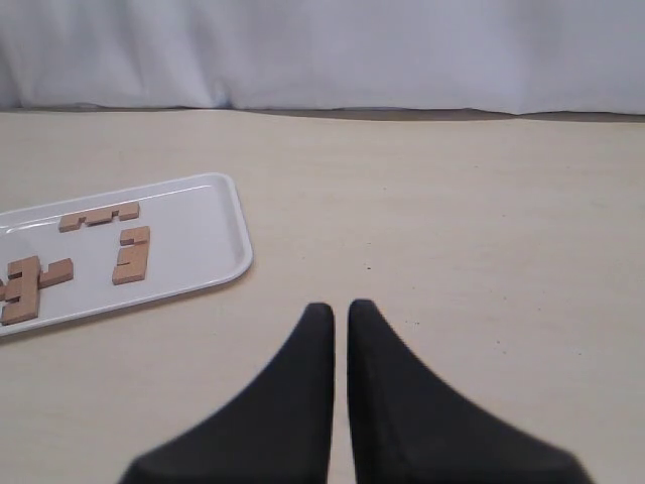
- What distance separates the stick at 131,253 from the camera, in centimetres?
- Roughly 46 cm.
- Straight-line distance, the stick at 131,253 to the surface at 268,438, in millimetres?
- 431 mm
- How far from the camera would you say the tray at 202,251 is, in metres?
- Roughly 0.46 m from the viewpoint.
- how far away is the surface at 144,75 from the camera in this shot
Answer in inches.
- Depth: 28 in.
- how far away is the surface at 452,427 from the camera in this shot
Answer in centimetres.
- Maybe 6 cm.
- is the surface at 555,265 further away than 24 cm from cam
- Yes.
